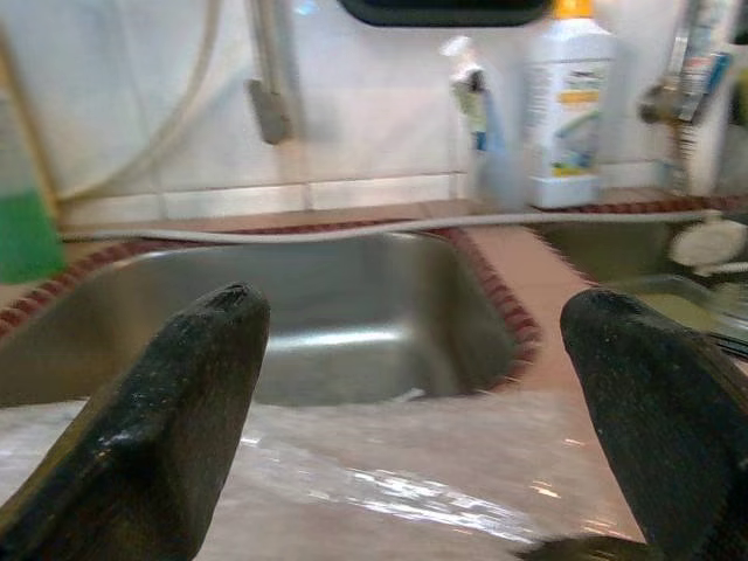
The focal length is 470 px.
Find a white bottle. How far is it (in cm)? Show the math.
Location: (573, 55)
Edges: (530, 100), (601, 108)
Size in the image = √((601 - 530)² + (108 - 100)²) = 71 px
Physical size ≈ 7.6 cm
Depth = focal length × physical size / size in the image = 470 × 7.6 / 71 = 50.3 cm
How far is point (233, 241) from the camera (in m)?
0.542
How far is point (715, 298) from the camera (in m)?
0.414
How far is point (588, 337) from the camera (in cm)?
9.3
